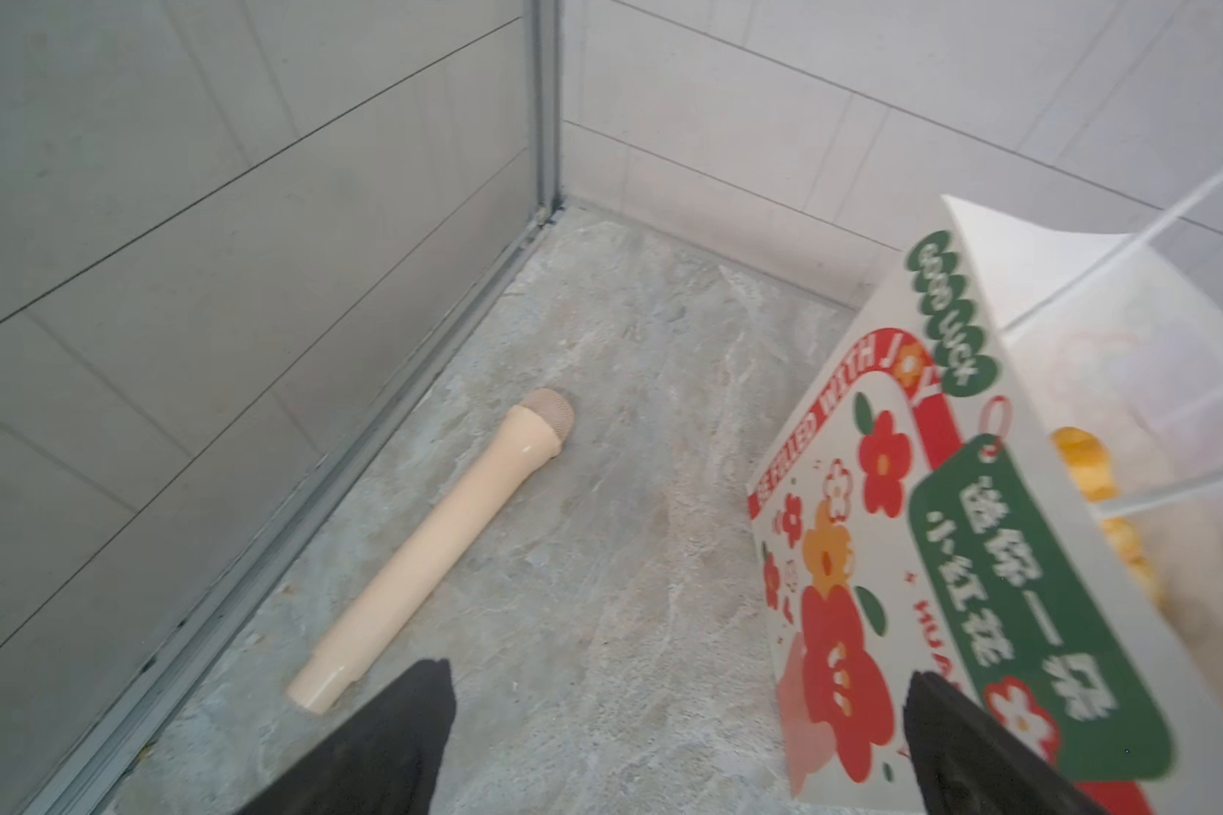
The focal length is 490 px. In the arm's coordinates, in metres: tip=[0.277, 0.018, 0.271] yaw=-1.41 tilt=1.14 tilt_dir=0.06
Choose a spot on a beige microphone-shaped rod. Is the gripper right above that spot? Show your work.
Beige microphone-shaped rod: pixel (535, 428)
Spot straight below the gripper: (583, 775)
Gap right in the image ≈ -0.059 m
Gap up in the image ≈ 0.196 m
Image right, in the arm's axes = (cos(yaw), sin(yaw)) = (cos(-1.41), sin(-1.41)) = (0.160, -0.987)
Image up, in the arm's axes = (-sin(yaw), cos(yaw)) = (0.987, 0.160)
Move = gap right × image right + gap up × image up = -0.059 × (0.160, -0.987) + 0.196 × (0.987, 0.160) = (0.184, 0.090) m
New position = tip + move = (0.277, 0.018) + (0.184, 0.090) = (0.461, 0.108) m
Distance to move = √(0.184² + 0.090²) = 0.205 m
Lined up (within 0.02 m)? 0.205 ≥ 0.02, so no
